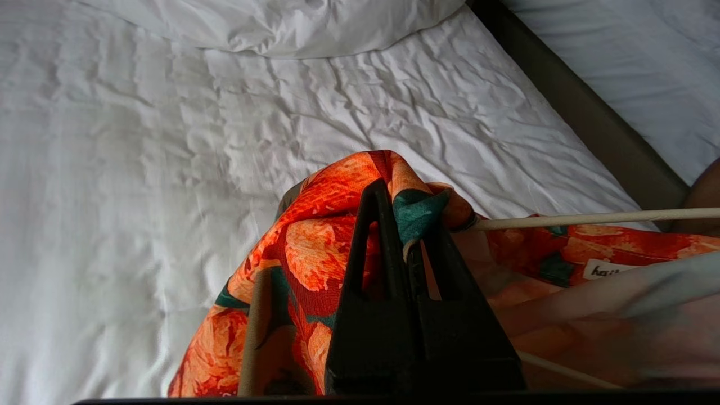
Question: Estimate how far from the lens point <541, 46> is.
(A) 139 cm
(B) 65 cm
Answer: (A) 139 cm

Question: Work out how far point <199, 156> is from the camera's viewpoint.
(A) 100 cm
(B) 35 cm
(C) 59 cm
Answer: (C) 59 cm

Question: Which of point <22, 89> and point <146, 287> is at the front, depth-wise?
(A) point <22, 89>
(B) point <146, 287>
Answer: (B) point <146, 287>

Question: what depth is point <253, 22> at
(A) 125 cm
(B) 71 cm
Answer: (B) 71 cm

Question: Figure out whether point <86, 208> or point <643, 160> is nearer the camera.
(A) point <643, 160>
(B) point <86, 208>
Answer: (B) point <86, 208>

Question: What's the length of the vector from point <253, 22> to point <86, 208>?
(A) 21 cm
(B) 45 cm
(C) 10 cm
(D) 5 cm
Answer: (B) 45 cm

